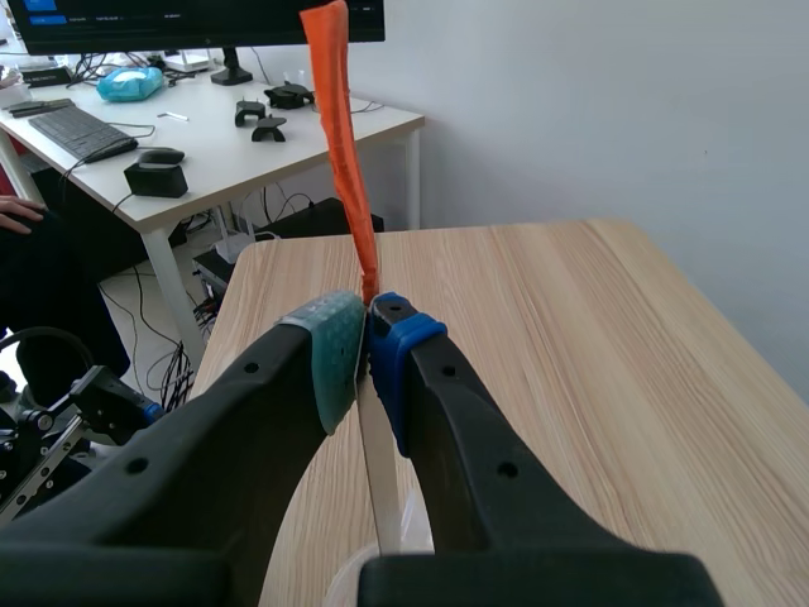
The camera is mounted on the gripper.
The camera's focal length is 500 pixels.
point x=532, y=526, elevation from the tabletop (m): 0.324
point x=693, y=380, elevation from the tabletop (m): 0.000
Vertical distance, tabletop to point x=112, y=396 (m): 0.116
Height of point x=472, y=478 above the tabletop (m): 0.322
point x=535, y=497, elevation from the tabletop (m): 0.322
